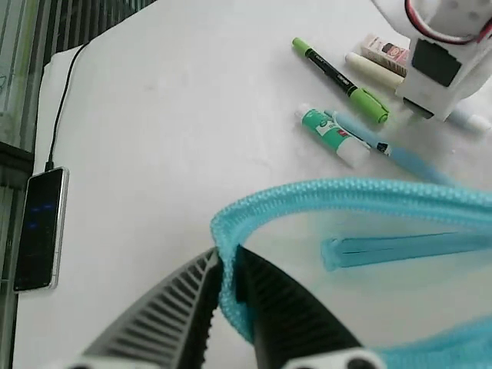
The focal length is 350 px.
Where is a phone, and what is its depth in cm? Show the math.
Position in the image: (38, 226)
Edge pixels: (35, 289), (47, 171)
Size in the image = sqrt((47 - 35)^2 + (289 - 171)^2) = 119 px
True size ≈ 12.1 cm
Distance = focal length * true size / size in the image = 350 * 12.1 / 119 = 35.6 cm
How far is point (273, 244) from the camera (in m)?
0.27
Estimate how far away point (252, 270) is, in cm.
11.8
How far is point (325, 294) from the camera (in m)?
0.25
